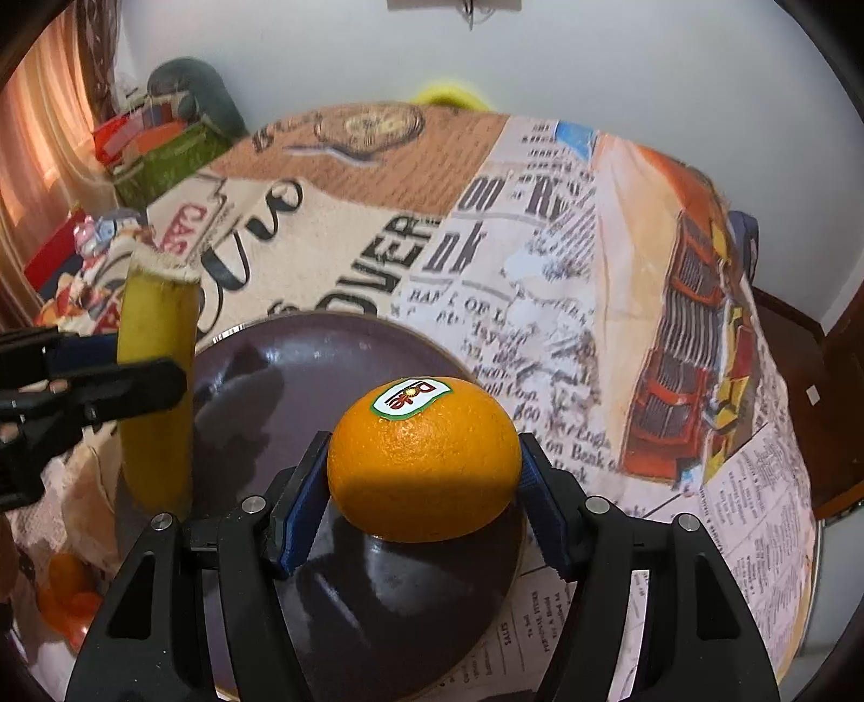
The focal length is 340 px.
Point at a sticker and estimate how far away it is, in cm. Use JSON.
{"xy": [406, 398], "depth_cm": 8.9}
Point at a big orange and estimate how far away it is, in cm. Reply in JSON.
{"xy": [424, 461], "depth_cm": 8.0}
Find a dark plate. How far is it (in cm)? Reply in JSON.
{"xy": [379, 618], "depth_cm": 9.8}
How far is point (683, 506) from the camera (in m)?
0.111
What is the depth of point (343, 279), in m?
0.220
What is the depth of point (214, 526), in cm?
6.4
